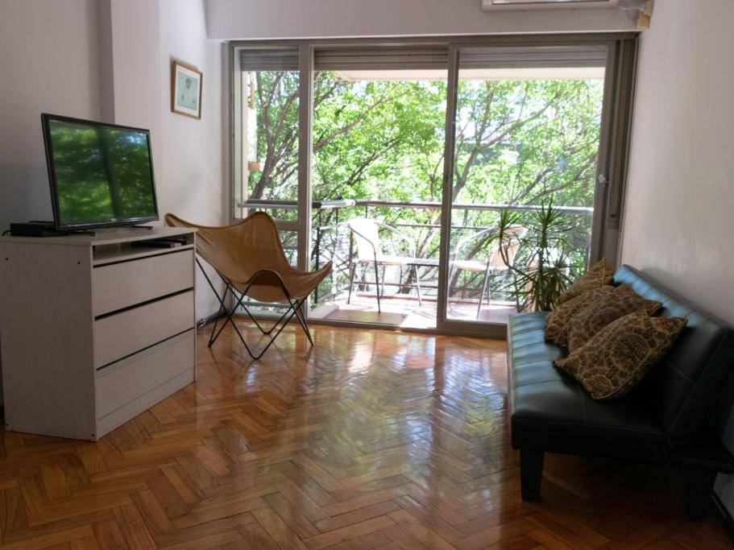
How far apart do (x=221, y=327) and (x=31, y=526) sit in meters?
2.70

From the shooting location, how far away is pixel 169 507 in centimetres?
205

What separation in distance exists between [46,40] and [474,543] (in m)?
2.93

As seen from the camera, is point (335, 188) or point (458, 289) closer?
point (458, 289)

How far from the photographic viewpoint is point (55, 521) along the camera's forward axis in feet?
6.36

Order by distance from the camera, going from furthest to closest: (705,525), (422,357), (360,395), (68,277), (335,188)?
(335,188) → (422,357) → (360,395) → (68,277) → (705,525)

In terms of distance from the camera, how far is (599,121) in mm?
4318

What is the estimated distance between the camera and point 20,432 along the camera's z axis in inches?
103

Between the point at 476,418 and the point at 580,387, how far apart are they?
0.79m

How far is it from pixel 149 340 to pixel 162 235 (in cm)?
52

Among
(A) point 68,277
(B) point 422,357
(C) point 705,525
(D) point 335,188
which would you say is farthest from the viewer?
(D) point 335,188

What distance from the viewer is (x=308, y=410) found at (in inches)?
118

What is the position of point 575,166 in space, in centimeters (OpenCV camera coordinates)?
(153, -80, 440)

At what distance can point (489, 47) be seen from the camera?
4396 millimetres

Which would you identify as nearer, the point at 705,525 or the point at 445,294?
the point at 705,525

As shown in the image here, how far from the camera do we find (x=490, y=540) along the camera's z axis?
1917 mm

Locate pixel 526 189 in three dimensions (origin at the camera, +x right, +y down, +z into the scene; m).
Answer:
(1.19, -0.64, 4.49)

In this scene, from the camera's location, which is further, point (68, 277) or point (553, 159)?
point (553, 159)

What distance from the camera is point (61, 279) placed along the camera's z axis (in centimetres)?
248

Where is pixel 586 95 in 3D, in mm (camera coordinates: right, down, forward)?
(1576, -1288, 4317)

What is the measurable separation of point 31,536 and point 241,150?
3.59 m

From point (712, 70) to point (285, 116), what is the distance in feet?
10.3

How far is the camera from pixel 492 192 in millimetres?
4553
